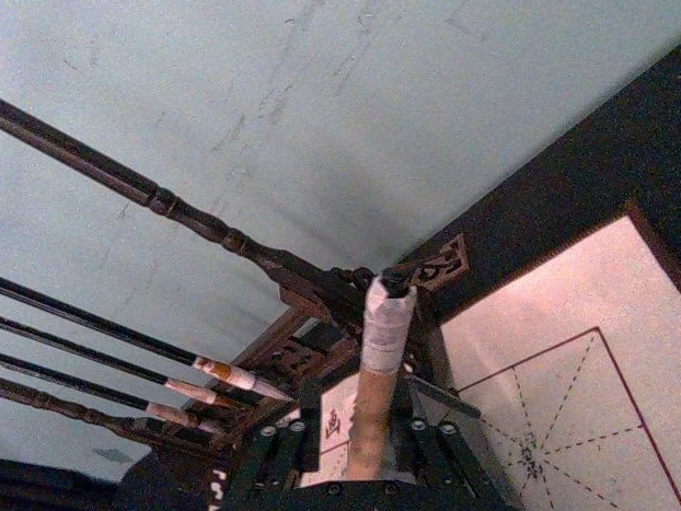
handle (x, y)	376,397
